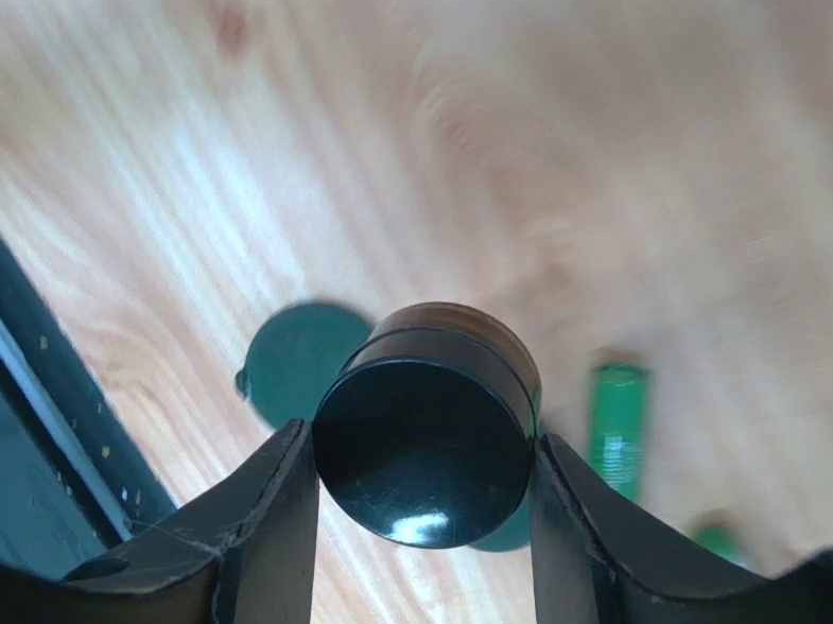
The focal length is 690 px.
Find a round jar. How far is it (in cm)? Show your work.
Position in the image: (429, 446)
Edges: (315, 414), (536, 435)
Size in the image = √((536 − 315)² + (435 − 414)²) = 222 px
Physical size ≈ 4.3 cm
Depth = focal length × physical size / size in the image = 690 × 4.3 / 222 = 13.4 cm
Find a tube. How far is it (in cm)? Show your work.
Position in the image: (619, 427)
Edges: (589, 429), (644, 433)
Size in the image = √((644 − 589)² + (433 − 429)²) = 55 px
Physical size ≈ 1.8 cm
Depth = focal length × physical size / size in the image = 690 × 1.8 / 55 = 22.6 cm
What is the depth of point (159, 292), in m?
0.245
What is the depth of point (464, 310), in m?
0.153
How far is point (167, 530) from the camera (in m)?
0.088
